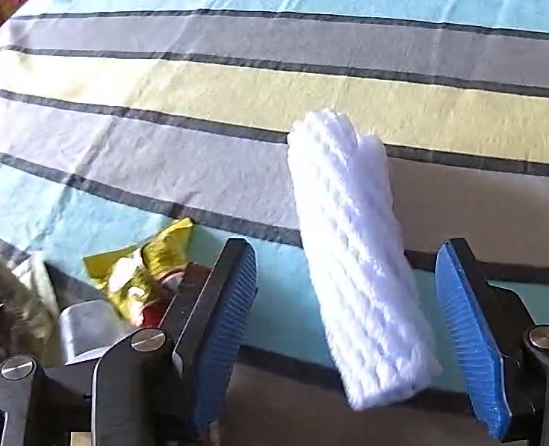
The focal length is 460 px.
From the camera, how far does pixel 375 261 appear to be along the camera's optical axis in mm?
141

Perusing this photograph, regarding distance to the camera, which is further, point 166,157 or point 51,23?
point 51,23

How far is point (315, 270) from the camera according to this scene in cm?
15.3

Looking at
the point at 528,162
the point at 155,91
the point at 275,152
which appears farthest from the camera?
the point at 155,91

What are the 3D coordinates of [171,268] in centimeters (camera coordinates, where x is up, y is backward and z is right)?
(-1.7, -16.6, -3.8)

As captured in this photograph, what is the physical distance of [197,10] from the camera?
30.4 centimetres

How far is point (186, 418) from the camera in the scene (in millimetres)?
71

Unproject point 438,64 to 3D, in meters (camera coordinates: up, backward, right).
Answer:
(0.083, -0.222, 0.086)

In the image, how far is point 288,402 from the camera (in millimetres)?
152

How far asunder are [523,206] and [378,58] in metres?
0.117

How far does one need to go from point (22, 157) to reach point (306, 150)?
19.2cm

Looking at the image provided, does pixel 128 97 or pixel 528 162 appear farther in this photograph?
pixel 128 97

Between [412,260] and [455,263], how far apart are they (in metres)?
0.066

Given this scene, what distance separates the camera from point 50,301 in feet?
0.633

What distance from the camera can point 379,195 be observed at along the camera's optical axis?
15.9 cm

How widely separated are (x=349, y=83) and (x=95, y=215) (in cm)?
14.7

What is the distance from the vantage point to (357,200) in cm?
15.4

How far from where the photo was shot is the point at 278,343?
166mm

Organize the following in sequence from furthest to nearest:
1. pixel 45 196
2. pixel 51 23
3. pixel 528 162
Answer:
pixel 51 23 > pixel 45 196 > pixel 528 162

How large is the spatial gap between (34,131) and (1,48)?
0.166 meters

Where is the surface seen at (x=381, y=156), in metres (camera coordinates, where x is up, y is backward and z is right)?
(0.025, -0.172, 0.041)

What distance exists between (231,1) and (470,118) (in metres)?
0.194
